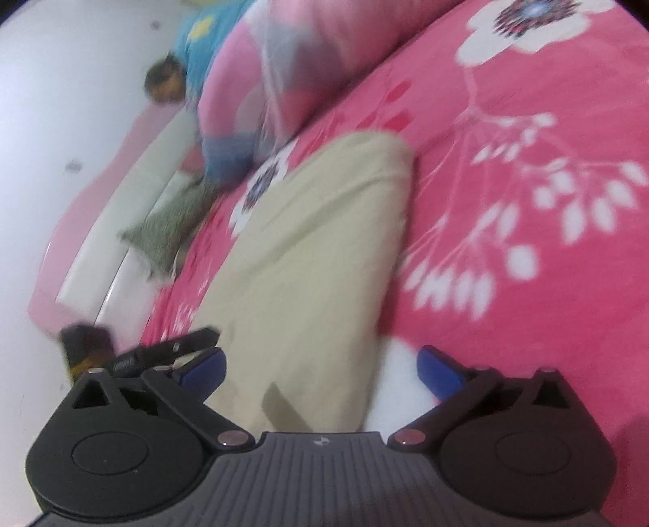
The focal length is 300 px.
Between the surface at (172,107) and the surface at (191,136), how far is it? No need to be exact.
0.22m
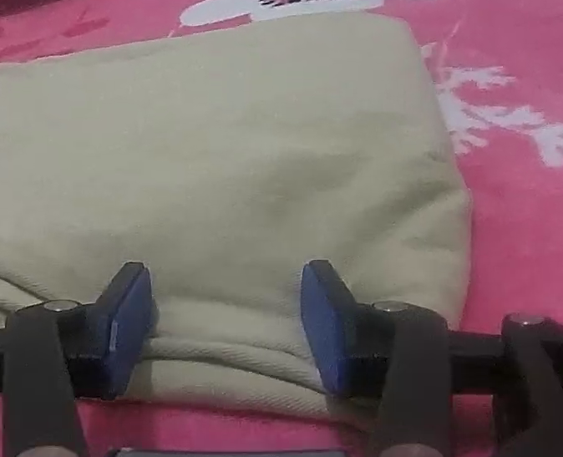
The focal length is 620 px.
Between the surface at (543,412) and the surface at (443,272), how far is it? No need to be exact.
0.07m
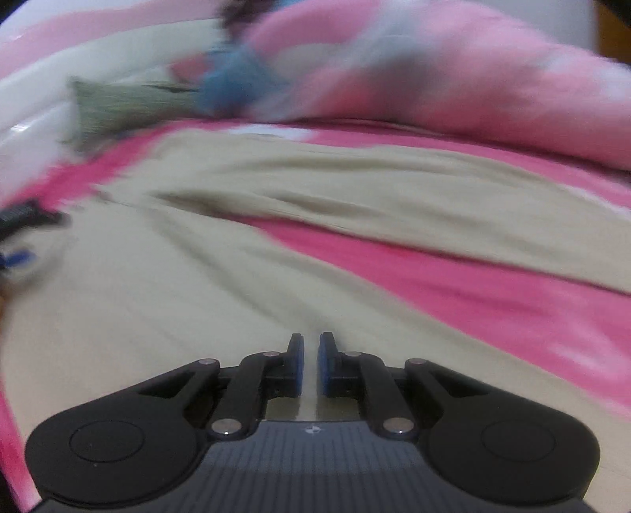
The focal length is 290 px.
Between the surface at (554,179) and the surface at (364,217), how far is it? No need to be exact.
0.34m
